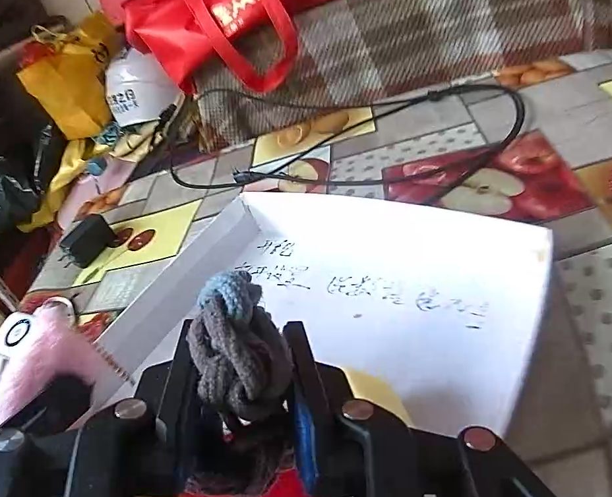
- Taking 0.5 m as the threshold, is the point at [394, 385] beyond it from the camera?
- no
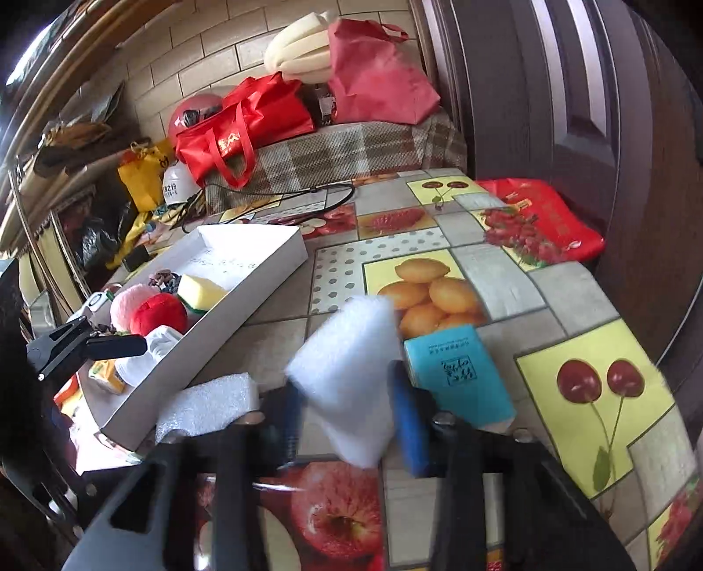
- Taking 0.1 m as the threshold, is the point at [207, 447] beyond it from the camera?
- no
